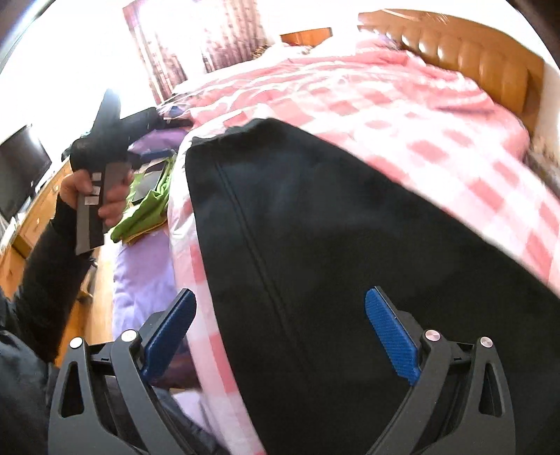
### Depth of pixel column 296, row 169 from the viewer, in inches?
10

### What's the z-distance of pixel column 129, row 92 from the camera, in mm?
2402

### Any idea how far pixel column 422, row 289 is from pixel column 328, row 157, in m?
0.19

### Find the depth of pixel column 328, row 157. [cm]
26

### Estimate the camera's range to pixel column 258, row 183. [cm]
26

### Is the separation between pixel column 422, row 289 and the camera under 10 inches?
yes

